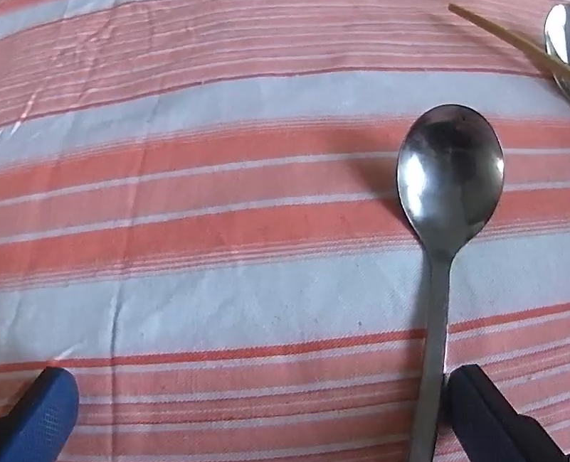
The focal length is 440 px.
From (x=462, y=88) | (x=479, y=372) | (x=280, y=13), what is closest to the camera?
(x=479, y=372)

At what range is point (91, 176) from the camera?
0.478ft

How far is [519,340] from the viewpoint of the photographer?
0.12 meters

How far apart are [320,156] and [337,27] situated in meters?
0.08

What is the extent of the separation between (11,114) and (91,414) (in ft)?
0.46

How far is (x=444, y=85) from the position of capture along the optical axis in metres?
0.17

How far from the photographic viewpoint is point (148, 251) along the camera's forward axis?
0.13m

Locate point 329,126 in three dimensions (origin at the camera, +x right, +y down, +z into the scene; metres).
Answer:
(0.016, -0.038, 0.156)

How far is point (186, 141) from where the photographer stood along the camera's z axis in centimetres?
15.3

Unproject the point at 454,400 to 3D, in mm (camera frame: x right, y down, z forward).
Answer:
(44, 43, 102)

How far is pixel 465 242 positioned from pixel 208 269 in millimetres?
78

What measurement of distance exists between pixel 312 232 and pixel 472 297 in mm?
53

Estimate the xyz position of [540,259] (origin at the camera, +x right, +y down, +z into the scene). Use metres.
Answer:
(0.085, 0.009, 0.128)

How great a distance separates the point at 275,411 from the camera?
0.11m

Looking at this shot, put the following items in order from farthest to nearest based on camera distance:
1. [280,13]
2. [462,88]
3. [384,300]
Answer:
[280,13] → [462,88] → [384,300]

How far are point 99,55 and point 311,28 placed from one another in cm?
10.0

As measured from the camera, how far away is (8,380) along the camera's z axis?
0.11 meters

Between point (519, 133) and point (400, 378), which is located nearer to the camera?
point (400, 378)

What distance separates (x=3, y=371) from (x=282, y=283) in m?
0.09

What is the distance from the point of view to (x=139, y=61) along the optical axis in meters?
0.18

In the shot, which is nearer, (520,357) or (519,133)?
(520,357)

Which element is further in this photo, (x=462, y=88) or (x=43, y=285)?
(x=462, y=88)

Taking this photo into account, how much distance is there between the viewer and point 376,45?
181mm
